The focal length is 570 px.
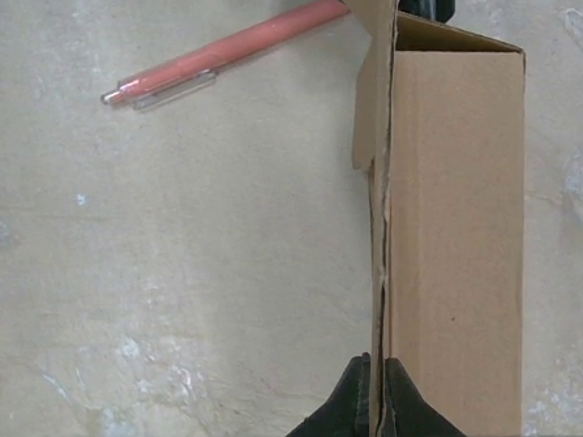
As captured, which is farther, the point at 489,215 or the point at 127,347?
the point at 127,347

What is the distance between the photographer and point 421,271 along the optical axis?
0.206 m

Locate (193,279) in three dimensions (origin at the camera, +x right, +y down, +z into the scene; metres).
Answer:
(-0.050, 0.033, 0.310)

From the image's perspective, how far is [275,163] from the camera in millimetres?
305

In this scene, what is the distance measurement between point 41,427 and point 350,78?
247 millimetres

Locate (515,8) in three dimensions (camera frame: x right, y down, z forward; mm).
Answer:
(120, -112, 293)

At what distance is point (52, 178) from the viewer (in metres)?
0.317

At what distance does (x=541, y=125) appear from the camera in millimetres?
291

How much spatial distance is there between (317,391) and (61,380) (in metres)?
0.135

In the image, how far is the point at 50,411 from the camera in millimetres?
317

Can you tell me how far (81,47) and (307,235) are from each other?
0.150 m

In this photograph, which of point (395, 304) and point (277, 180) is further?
point (277, 180)

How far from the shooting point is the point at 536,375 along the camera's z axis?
291 mm

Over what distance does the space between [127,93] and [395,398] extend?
25.0 cm

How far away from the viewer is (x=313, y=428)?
9.3 cm

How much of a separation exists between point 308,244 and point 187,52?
117 mm

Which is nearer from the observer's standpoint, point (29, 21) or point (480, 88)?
point (480, 88)

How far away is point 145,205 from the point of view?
31.2 centimetres

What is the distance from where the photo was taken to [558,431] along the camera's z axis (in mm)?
290

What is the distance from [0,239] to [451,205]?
0.781 feet

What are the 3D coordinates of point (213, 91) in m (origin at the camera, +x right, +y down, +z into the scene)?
(-0.039, -0.065, 0.308)
